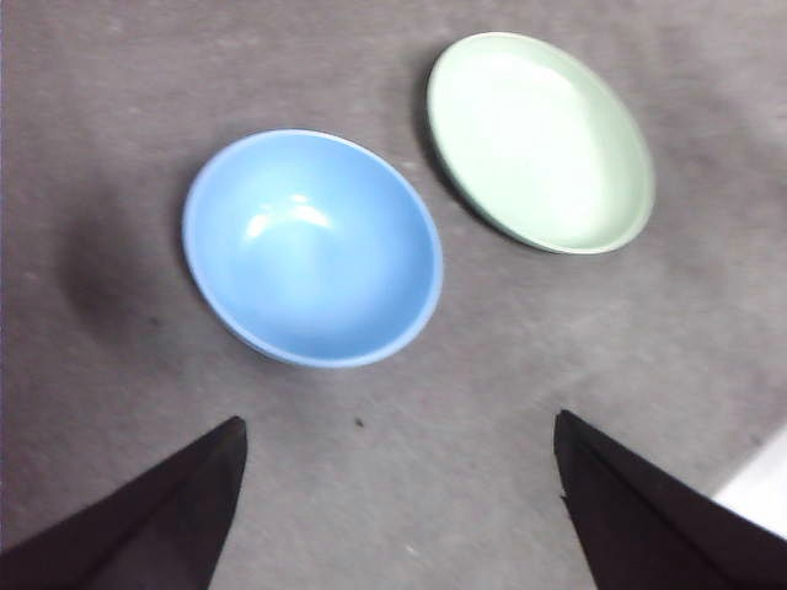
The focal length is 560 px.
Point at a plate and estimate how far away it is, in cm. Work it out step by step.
Pixel: (541, 140)
Edge pixels: (443, 51), (631, 239)
Apparent span = √((631 - 443)² + (239 - 51)²) = 266 px
Real span ≈ 20.5 cm
Depth = focal length · real span / apparent span = 560 · 20.5 / 266 = 43.2 cm
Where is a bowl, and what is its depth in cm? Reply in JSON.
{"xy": [314, 246], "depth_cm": 34.0}
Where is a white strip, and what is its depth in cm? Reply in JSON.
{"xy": [756, 486], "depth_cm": 42.1}
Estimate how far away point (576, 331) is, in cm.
41.1
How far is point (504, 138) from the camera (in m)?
0.451
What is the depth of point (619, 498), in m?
0.091
